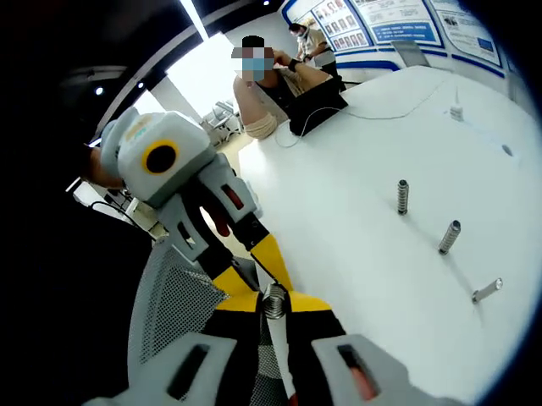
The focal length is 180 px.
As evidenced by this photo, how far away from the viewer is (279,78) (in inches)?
25.98

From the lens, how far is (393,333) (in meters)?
0.123

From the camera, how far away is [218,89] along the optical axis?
11.095ft

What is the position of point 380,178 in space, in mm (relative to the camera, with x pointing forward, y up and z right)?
(263, 54, 181)

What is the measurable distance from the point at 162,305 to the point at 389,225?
0.324 metres

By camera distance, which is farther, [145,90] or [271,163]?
[145,90]

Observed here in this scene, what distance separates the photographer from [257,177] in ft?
1.550

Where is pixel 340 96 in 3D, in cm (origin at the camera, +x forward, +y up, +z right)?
(49.2, 38.7, 22.7)

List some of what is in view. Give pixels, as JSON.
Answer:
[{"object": "spring", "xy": [273, 300]}]

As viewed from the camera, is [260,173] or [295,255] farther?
[260,173]

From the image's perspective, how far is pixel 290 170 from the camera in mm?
412

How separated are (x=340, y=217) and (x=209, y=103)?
452.5cm

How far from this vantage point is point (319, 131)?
47.0cm

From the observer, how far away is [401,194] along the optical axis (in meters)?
0.181

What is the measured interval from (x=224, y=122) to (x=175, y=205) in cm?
416.3

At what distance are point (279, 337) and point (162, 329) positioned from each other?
15.3 cm

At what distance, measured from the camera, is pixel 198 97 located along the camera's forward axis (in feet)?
11.119

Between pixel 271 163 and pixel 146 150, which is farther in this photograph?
pixel 271 163
